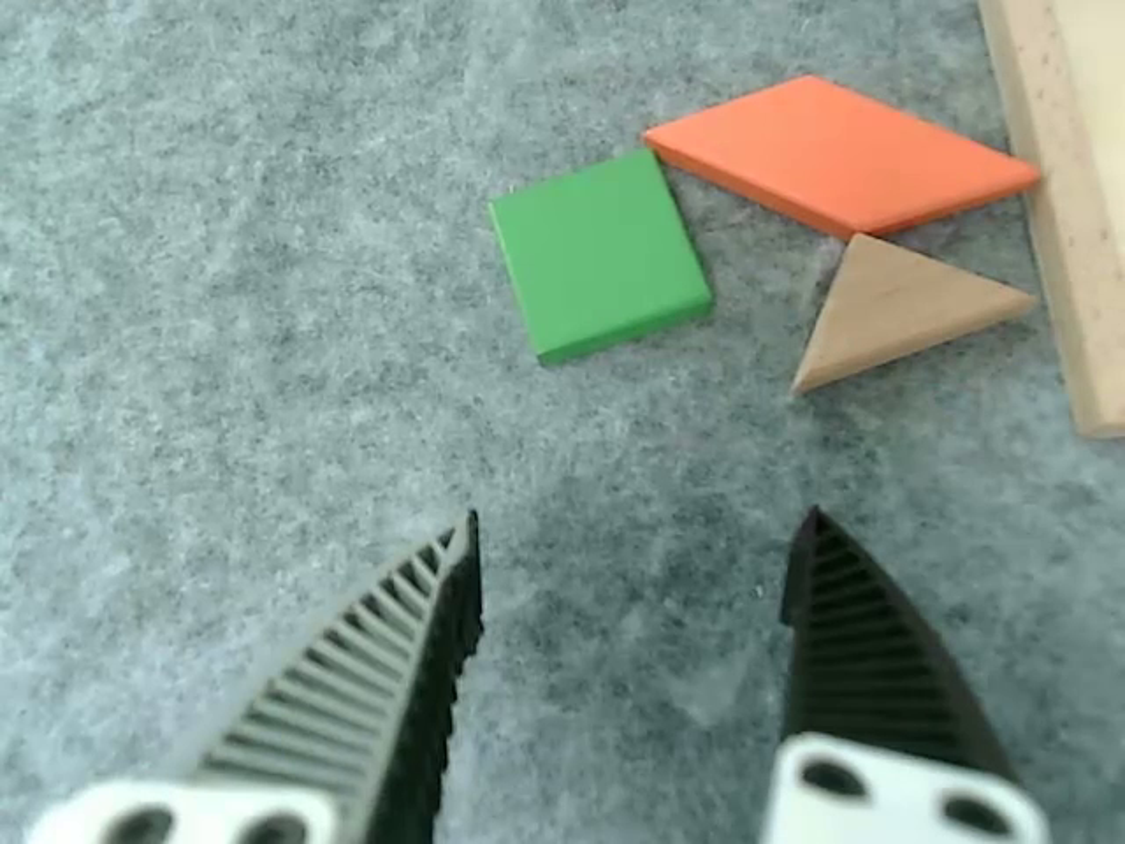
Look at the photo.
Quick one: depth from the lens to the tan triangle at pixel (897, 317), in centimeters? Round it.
14
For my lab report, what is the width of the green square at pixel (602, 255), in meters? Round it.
0.03
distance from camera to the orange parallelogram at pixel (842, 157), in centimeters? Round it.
15
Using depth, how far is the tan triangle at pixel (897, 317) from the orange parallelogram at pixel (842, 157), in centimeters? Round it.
3
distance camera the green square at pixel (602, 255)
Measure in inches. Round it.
6
